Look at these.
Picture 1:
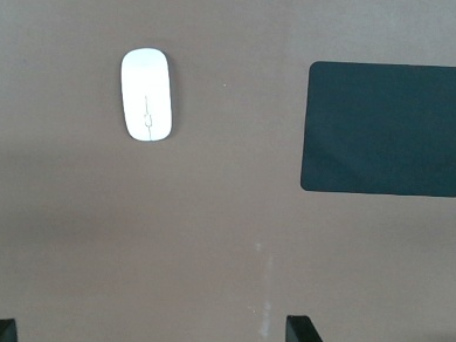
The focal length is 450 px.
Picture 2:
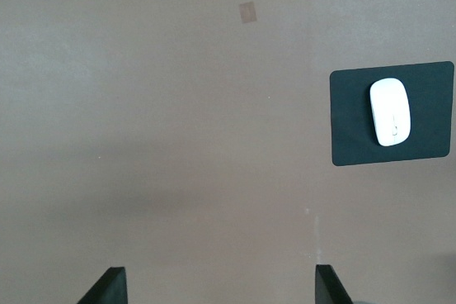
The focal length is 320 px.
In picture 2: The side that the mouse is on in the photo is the right.
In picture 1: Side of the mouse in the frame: left.
